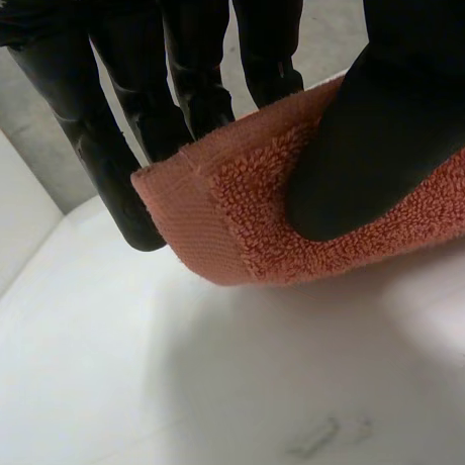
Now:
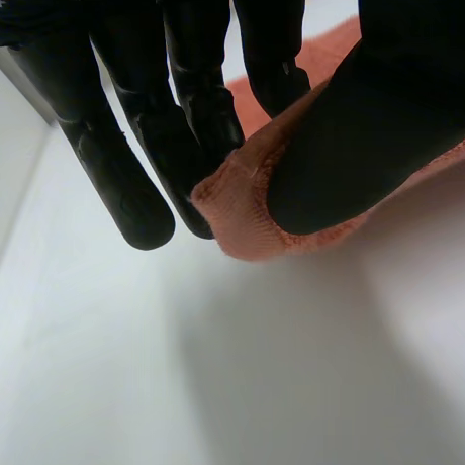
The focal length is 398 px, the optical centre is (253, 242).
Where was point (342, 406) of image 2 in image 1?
out of view
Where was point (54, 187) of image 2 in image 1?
[37, 278]
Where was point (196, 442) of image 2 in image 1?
out of view
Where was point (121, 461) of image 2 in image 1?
out of view
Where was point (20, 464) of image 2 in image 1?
out of view
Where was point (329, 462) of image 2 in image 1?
out of view
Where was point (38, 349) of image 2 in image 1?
out of view
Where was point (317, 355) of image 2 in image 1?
out of view
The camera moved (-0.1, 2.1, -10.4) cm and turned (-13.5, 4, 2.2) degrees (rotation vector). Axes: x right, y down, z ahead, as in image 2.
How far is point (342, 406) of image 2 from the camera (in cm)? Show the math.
In image 1: out of view, so can't triangulate
Depth ~ 16.3 cm
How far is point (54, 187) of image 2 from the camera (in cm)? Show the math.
In image 1: (37, 278)
Lens distortion: small
Corrected for the turn = (37, 278) rotated by (13.5, -4, -2.2) degrees = (-2, 193)
Disparity in x = -2 - 54 = -56 px
Pixels from centre = -2 - 253 = -255 px
Depth = (focal length * move right - pixels from centre * move ahead) / disparity = (398 * (-0.1) - (-255) * (-10.4)) / (-56) = (-39.8 - 2652) / (-56) = -2691.8 / (-56) = 48.1 cm
